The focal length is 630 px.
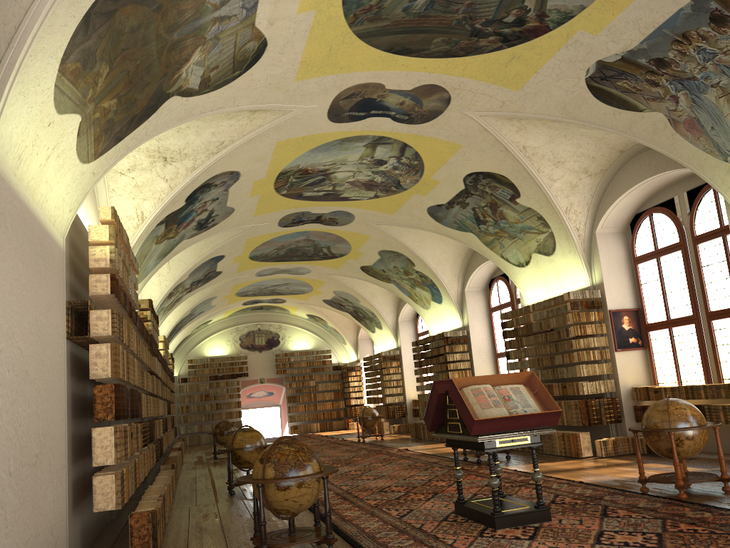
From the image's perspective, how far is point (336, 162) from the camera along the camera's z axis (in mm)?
15370

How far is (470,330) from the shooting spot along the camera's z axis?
22663mm

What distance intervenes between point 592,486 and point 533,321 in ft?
22.3

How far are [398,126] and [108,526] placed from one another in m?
9.63

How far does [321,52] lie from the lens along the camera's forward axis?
1008 centimetres

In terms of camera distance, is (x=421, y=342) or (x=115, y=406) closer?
(x=115, y=406)

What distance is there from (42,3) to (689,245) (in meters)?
13.0

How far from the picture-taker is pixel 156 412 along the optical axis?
16460 millimetres

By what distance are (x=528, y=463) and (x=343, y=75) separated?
932cm

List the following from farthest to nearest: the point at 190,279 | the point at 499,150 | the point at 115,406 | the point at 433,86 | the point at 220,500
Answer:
the point at 190,279 > the point at 499,150 > the point at 220,500 > the point at 433,86 > the point at 115,406

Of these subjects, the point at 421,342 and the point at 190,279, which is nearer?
the point at 190,279

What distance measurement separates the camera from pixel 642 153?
13.7 meters

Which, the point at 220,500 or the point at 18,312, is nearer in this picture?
the point at 18,312

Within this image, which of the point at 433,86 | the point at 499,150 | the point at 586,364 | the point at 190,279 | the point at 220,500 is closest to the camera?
the point at 433,86

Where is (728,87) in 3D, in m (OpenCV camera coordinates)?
(5.69, -3.12, 9.89)

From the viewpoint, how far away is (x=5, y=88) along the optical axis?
17.1 feet

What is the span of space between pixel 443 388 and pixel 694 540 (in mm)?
3594

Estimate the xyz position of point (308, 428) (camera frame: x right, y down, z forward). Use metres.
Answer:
(-3.30, 8.26, 36.85)

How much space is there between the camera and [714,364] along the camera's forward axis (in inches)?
521

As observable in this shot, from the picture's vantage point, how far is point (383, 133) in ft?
45.8

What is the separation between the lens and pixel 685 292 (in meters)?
13.9

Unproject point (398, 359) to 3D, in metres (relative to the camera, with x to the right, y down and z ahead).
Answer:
(1.58, 3.49, 30.09)

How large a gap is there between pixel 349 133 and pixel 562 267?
6.70 metres
